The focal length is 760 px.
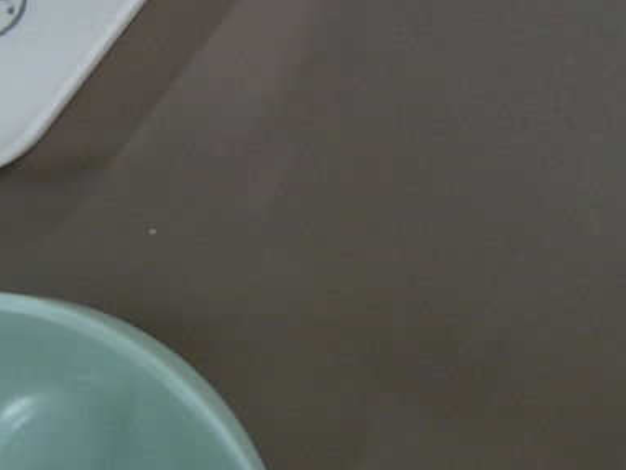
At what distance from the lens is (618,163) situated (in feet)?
0.640

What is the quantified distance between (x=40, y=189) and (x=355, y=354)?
0.098 metres

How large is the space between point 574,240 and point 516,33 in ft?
0.177

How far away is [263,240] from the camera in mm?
204

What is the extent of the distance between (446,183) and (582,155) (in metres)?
0.034

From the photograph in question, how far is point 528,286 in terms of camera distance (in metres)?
0.199

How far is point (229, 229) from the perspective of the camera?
204 mm

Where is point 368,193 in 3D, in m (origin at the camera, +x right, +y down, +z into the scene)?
(0.014, -0.011, 0.200)

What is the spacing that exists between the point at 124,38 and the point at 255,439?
0.115 metres

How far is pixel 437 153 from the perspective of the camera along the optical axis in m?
0.198

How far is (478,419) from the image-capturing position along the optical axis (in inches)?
7.97

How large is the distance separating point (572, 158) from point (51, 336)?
0.135 m

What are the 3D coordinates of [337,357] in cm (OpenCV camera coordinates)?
(0.6, 3.2, 20.4)

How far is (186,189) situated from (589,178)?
103mm

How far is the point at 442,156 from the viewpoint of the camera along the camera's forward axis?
19.8cm

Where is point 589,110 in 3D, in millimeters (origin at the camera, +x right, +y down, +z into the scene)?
(68, -31, 195)

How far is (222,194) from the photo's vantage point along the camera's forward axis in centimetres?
20.4

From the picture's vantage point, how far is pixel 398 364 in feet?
0.666
